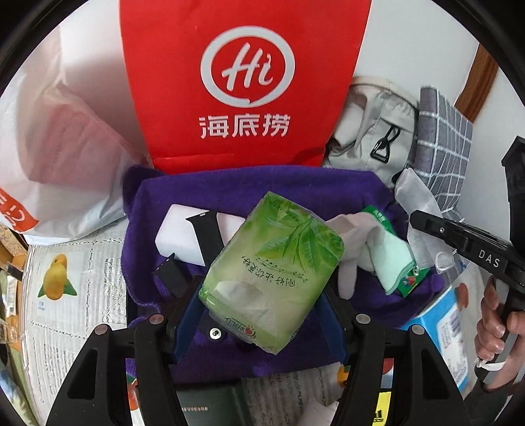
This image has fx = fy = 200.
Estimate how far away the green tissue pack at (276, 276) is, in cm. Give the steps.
Real size ≈ 5.4 cm
Endpoints: (227, 245), (315, 300)
Apparent size = √((315 - 227)² + (300 - 245)²) = 104 px
Distance from the camera = focal length × real size / apparent size = 200 × 5.4 / 104 = 10.4 cm
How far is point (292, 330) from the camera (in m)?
0.09
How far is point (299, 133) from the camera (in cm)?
21.2
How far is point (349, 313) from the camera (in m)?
0.08
